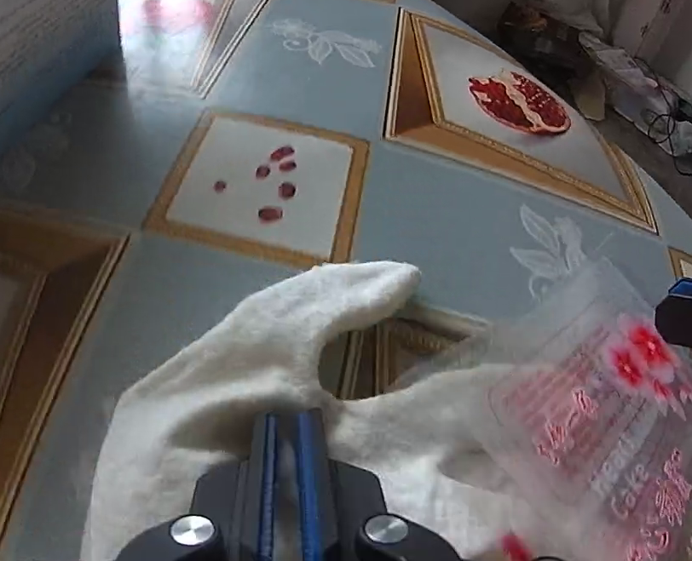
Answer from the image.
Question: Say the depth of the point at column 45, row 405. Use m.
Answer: I'd estimate 0.123 meters.

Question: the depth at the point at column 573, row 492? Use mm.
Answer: Approximately 117 millimeters.

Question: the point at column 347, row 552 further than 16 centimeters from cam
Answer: no

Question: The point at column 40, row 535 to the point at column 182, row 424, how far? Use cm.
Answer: About 5.1 centimeters apart.

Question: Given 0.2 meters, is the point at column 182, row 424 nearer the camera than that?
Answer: yes

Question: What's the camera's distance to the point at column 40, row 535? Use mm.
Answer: Roughly 104 millimeters from the viewpoint.

